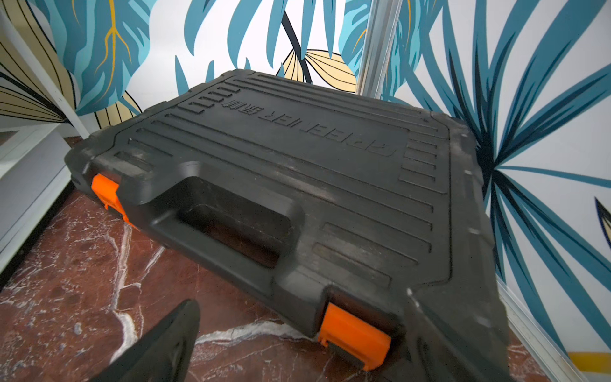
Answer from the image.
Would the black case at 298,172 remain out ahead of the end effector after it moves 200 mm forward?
No
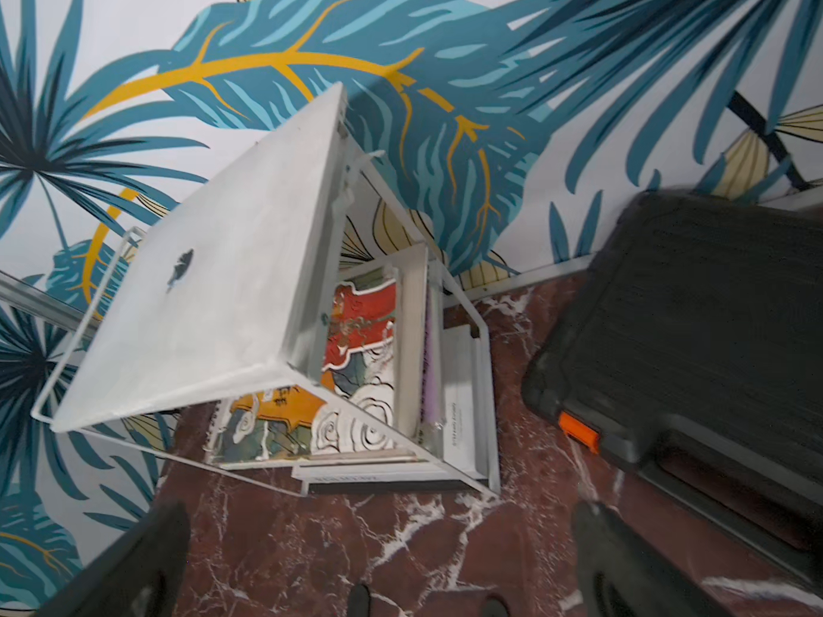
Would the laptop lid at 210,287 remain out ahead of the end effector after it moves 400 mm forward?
No
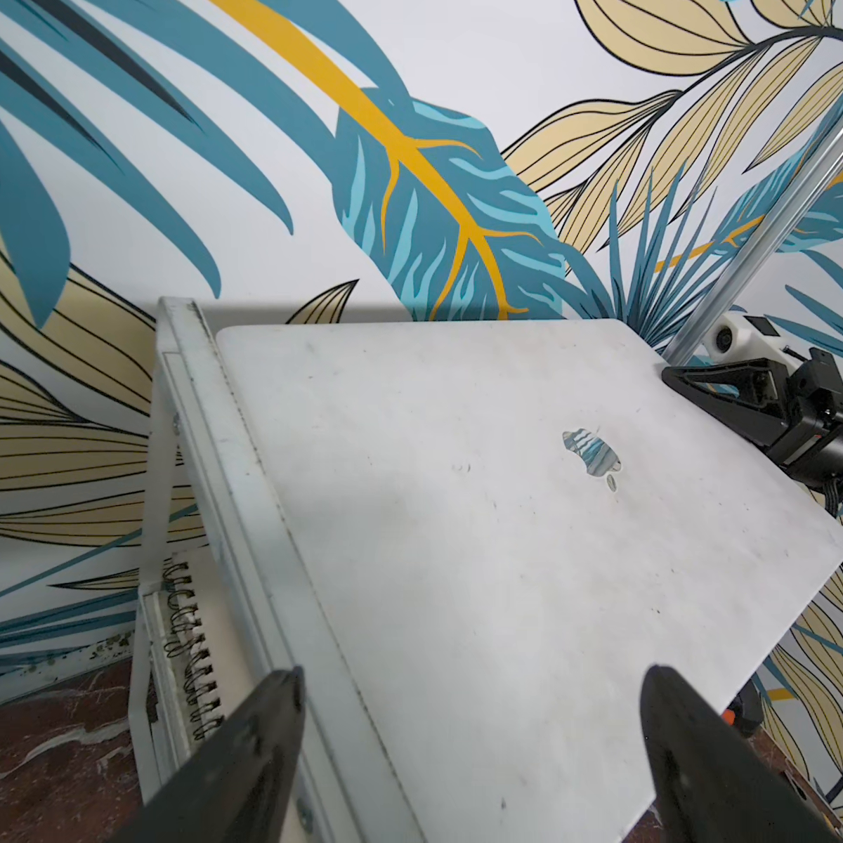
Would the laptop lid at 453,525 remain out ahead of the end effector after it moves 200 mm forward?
No
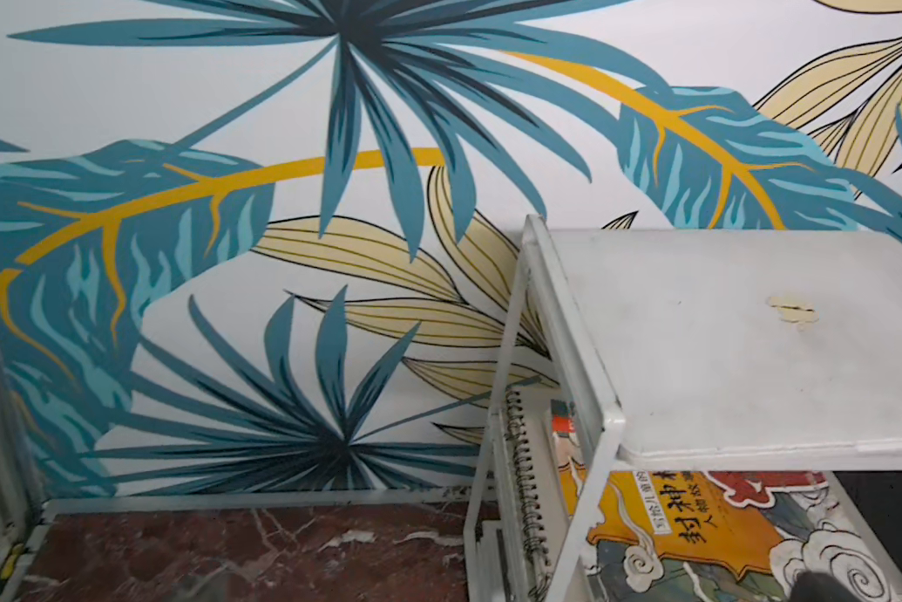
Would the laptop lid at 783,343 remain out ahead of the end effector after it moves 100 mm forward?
Yes
